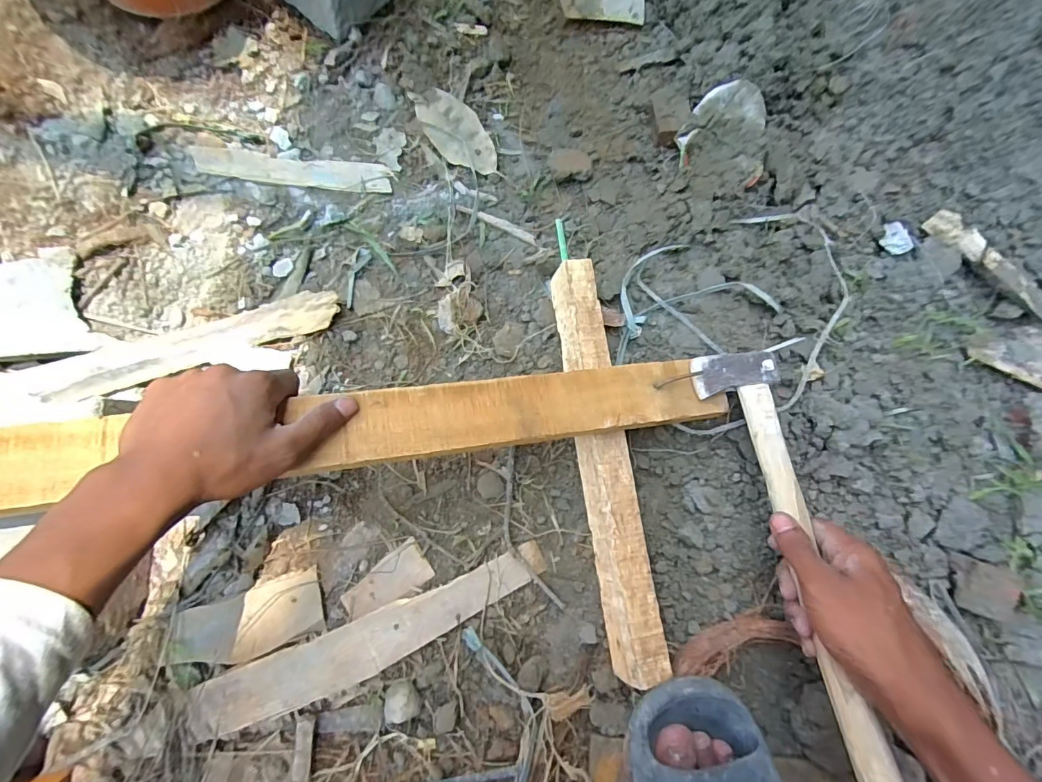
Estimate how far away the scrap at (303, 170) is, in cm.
54.5
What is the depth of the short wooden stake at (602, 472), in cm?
44.4
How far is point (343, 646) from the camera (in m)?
0.42
